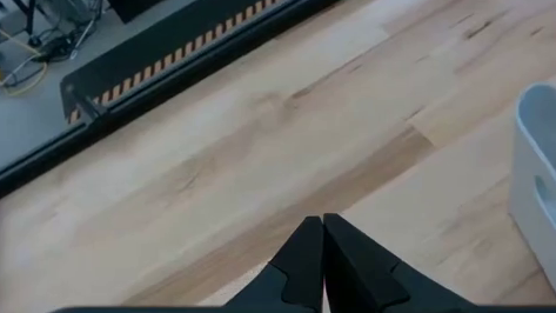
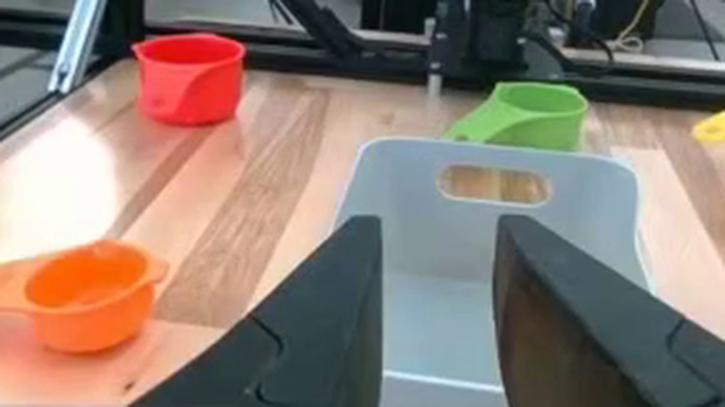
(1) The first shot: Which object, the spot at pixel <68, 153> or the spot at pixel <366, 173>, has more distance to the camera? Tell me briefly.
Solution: Probably the spot at pixel <68, 153>.
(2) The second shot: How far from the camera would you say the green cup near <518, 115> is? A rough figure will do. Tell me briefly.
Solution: Close to 59 cm.
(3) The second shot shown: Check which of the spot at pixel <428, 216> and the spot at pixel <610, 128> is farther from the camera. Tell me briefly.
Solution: Probably the spot at pixel <610, 128>.
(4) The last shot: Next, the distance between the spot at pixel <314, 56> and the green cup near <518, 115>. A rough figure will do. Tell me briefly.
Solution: Roughly 26 cm in a straight line.
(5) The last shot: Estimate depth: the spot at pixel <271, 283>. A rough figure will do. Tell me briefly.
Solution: Somewhere near 45 cm.
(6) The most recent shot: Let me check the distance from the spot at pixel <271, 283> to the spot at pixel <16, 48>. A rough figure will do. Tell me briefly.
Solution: Somewhere around 51 cm.
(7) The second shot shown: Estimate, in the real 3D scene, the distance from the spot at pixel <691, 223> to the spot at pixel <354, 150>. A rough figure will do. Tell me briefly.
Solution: Looks like 24 cm.
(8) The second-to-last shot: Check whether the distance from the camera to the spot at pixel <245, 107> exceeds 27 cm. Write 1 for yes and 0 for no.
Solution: 1
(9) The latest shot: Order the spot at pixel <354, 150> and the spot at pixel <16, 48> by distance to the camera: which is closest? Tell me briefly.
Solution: The spot at pixel <354, 150> is the nearer one.
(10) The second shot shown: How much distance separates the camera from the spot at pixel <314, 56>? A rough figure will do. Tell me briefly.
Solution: Estimated at 78 cm.
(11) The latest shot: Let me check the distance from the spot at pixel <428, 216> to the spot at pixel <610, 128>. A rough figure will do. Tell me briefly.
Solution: Somewhere around 31 cm.
